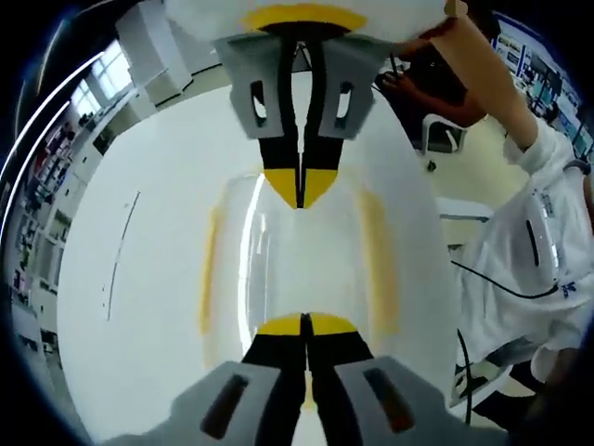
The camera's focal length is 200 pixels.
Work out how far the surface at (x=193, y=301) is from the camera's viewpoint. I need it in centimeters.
The surface at (x=193, y=301) sits 21.2 centimeters from the camera.
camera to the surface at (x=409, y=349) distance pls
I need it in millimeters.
The range from the camera to the surface at (x=409, y=349) is 158 millimeters.
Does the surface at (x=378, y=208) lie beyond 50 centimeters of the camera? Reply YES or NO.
NO
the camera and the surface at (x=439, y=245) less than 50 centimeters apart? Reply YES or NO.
YES
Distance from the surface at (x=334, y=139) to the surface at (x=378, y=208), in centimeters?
The straight-line distance between the surface at (x=378, y=208) and the surface at (x=334, y=139) is 16.2 centimeters.
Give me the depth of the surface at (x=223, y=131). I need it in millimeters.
The surface at (x=223, y=131) appears at a camera distance of 369 millimeters.
